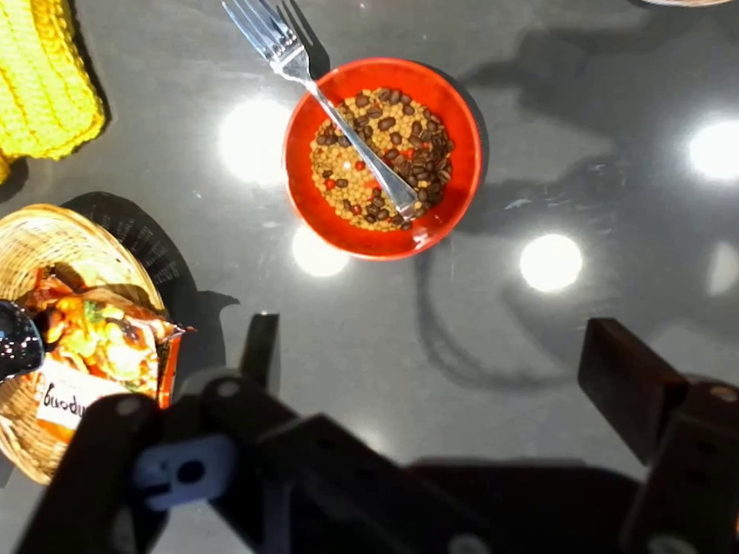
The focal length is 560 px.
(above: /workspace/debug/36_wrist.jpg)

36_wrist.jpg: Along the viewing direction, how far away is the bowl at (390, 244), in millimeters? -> It's 430 mm away.
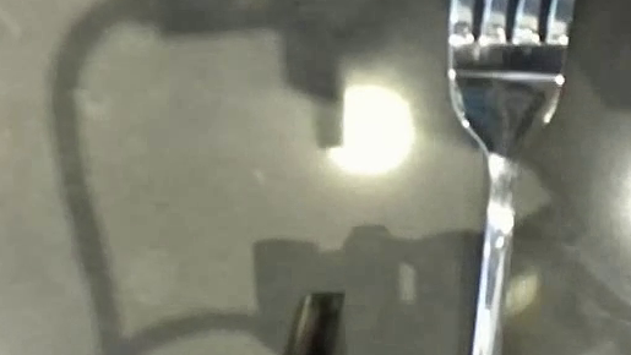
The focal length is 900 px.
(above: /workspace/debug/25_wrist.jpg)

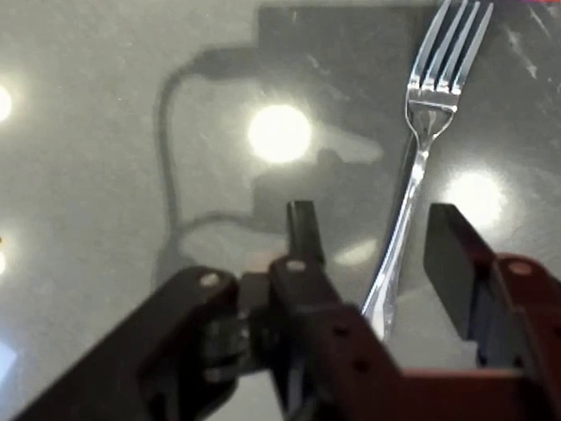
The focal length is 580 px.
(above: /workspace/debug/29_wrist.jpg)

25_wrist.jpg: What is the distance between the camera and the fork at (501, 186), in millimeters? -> That's 207 mm.
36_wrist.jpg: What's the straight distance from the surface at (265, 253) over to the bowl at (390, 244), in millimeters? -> I get 111 mm.
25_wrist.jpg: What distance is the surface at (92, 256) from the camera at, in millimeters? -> It's about 220 mm away.
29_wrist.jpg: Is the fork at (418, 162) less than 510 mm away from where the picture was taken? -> yes
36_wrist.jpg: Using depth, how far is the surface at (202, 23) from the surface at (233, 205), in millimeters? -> Straight line: 140 mm.
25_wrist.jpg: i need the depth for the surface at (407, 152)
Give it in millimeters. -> About 205 mm.
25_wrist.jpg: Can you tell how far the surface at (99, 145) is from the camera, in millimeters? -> Roughly 208 mm.
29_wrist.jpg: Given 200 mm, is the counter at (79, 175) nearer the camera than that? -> no
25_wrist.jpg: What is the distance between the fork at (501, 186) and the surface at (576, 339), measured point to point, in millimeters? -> Roughly 49 mm in a straight line.
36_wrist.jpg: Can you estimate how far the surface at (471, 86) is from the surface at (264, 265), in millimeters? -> Just about 217 mm.
